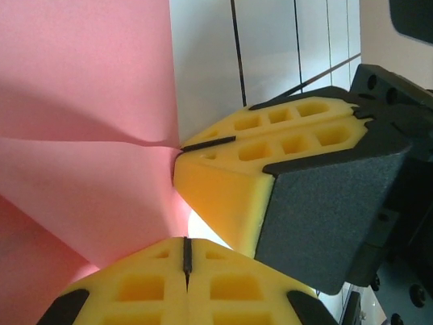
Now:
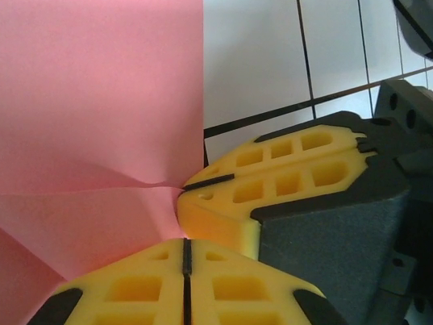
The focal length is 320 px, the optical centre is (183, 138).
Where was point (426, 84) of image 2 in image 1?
[348, 74]
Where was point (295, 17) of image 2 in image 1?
[228, 17]
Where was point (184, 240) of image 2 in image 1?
on the gripper
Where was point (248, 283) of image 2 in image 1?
on the gripper
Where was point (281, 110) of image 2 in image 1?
hidden
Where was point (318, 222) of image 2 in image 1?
moved
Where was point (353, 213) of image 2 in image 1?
moved
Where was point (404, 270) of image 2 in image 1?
moved
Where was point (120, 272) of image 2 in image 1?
on the gripper
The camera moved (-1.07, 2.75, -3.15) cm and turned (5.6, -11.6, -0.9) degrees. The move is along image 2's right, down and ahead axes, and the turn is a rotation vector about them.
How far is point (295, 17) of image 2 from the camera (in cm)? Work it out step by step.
In image 1: (228, 17)
Lens distortion: small
With the camera's turn undone = (228, 17) rotated by (-5.6, 11.6, 0.9) degrees = (296, 48)
Disparity in y = 48 - 17 = 31 px
Pixels from centre = 48 - 138 = -90 px
Depth = (focal length * move down - pixels from centre * move ahead) / disparity = (320 * 2.75 - (-90) * (-3.15)) / 31 = (880 - 283.5) / 31 = 596.5 / 31 = 19.2 cm
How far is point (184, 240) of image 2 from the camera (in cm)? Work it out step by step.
In image 1: it moves with the camera, so can't triangulate
Depth ~ 8.8 cm
